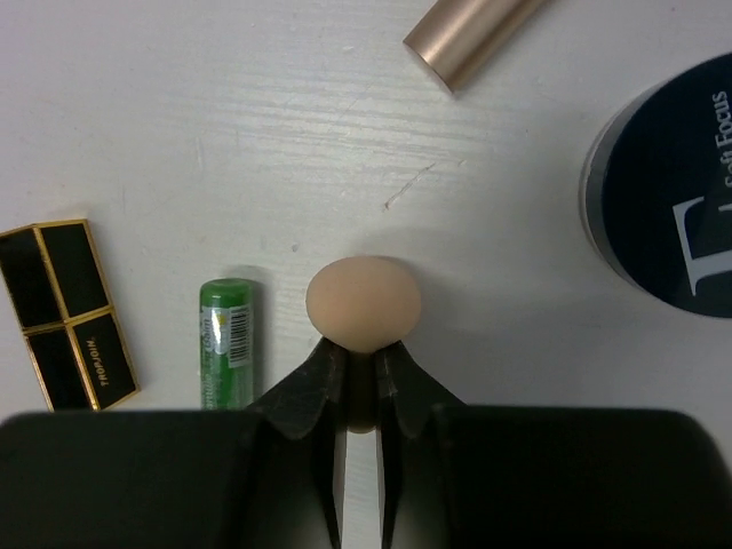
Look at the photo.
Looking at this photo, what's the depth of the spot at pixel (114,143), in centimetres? 16.6 cm.
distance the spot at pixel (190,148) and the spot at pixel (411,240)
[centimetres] 8.5 cm.
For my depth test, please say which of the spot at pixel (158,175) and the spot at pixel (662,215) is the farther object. The spot at pixel (158,175).
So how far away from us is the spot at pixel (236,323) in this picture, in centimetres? 15.3 cm.
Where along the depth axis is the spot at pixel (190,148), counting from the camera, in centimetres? 16.0 cm.
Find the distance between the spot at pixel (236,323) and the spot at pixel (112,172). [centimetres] 7.7 cm.
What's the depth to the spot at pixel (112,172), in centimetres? 16.9 cm.
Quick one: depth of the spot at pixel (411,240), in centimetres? 14.9 cm.
